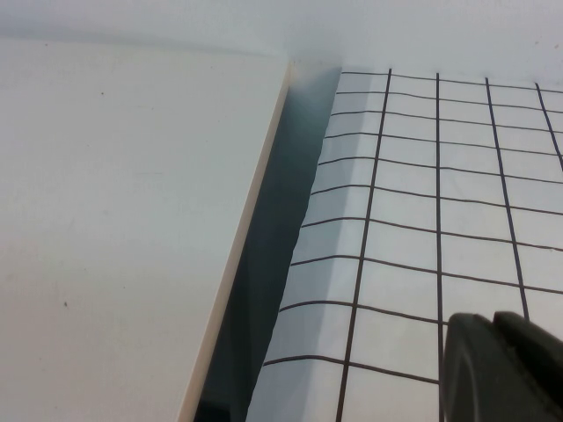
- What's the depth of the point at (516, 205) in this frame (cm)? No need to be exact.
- 44 cm
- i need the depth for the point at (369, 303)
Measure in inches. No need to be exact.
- 14 in
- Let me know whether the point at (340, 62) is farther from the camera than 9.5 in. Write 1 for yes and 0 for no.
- 1
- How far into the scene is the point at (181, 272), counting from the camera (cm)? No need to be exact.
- 35 cm
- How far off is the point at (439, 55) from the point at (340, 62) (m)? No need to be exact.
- 0.11 m
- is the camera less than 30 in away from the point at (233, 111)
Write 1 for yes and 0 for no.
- 1
